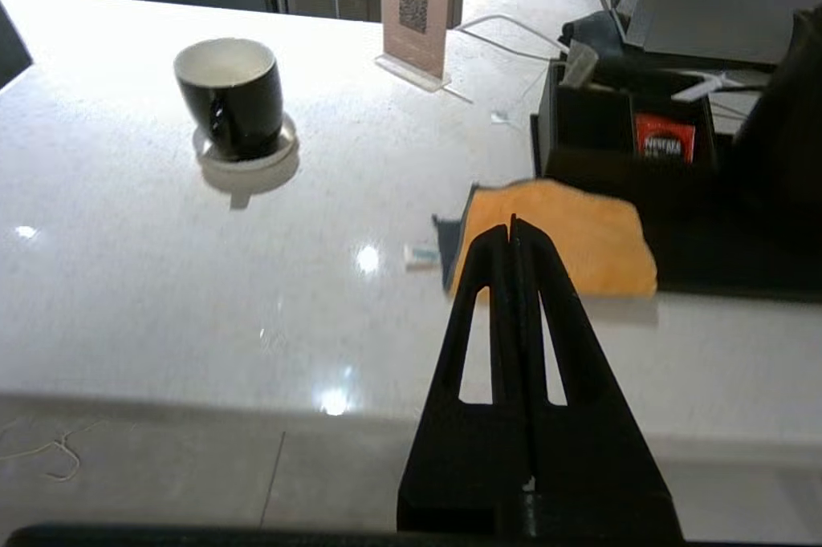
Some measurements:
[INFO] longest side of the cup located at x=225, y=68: 11.9 cm
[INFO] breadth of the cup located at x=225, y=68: 8.4 cm
